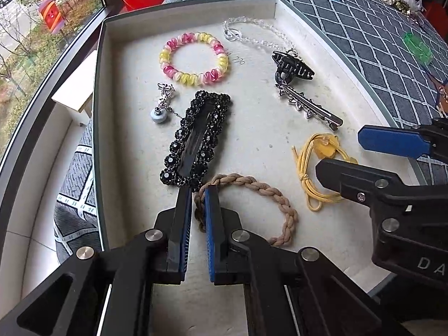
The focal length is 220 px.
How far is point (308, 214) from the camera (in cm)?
12.5
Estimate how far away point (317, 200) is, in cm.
12.8
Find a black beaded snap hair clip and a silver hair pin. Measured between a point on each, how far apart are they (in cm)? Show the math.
Black beaded snap hair clip: at (193, 144), depth ≈ 14.4 cm
Silver hair pin: at (159, 112), depth ≈ 16.0 cm
Gap across the image ≈ 3.4 cm
Depth gap = 16.0 - 14.4 = 1.6 cm
Distance = √(gap across the image² + depth gap²) = √(3.4² + 1.6²) = 3.8 cm
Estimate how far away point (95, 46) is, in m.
0.94
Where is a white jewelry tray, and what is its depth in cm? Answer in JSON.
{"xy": [197, 318], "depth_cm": 9.5}
